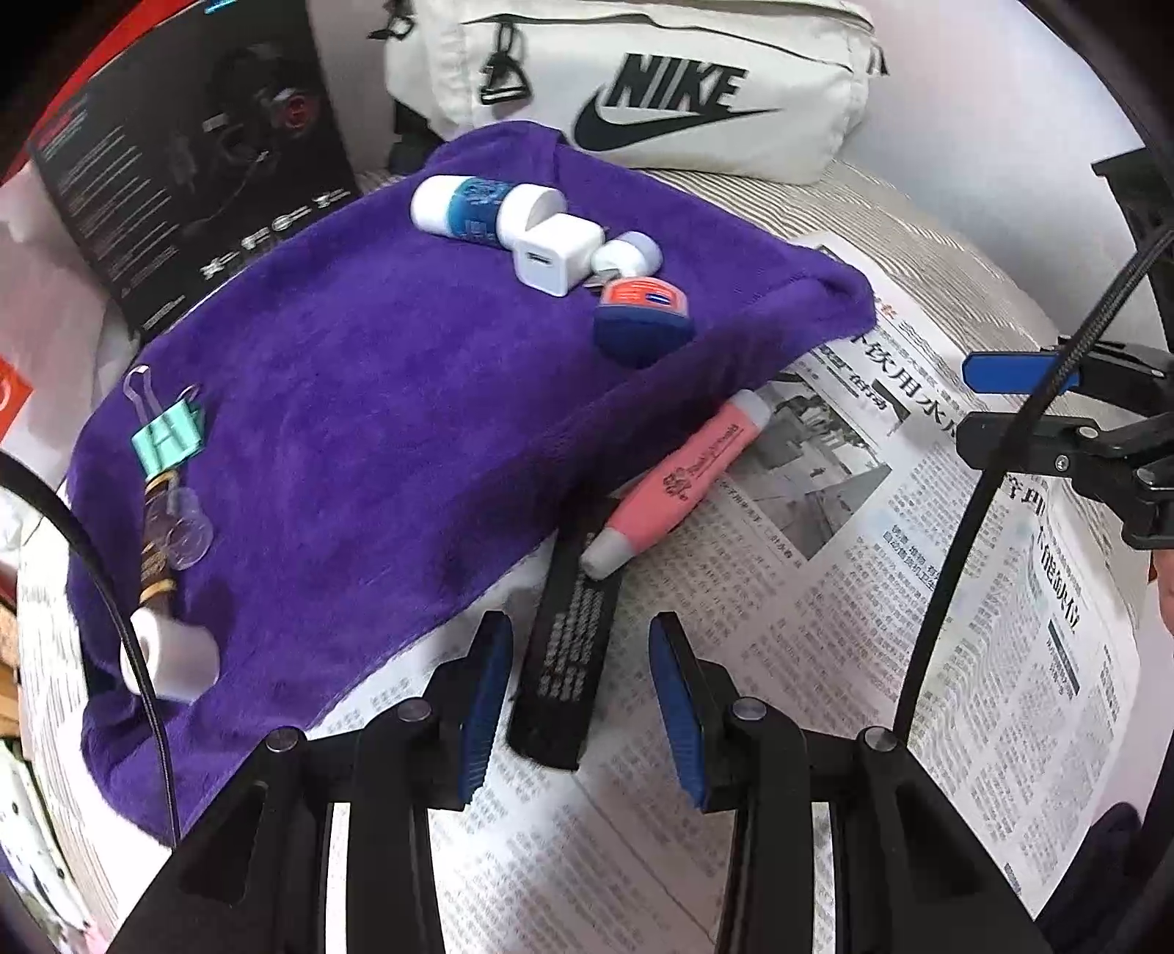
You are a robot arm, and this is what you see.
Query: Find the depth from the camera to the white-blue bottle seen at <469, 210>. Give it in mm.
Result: 176 millimetres.
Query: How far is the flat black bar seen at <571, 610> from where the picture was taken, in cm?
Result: 12 centimetres.
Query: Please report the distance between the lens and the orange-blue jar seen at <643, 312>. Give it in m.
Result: 0.15 metres.
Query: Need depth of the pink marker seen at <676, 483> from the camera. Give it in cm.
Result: 13 centimetres.
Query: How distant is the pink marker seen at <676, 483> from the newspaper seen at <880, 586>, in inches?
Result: 3 inches.
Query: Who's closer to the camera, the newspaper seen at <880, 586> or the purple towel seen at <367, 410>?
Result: The newspaper.
